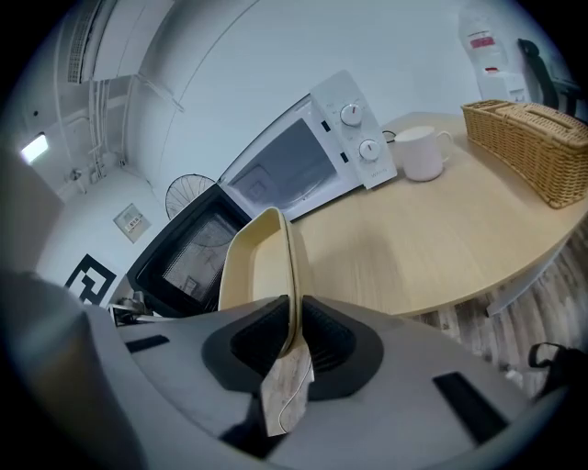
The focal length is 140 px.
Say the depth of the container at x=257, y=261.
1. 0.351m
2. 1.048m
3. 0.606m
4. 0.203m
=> 4. 0.203m
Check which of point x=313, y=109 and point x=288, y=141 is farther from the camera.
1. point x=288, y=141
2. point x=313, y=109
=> 1. point x=288, y=141
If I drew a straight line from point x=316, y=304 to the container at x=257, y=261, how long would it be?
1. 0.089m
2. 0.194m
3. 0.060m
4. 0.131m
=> 4. 0.131m
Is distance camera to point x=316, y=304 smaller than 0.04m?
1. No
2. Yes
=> 1. No
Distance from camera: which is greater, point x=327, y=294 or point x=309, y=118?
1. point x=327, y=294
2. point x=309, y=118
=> 2. point x=309, y=118
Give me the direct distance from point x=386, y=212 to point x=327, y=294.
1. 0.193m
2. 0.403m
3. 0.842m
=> 1. 0.193m
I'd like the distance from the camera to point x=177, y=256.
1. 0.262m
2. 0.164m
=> 1. 0.262m
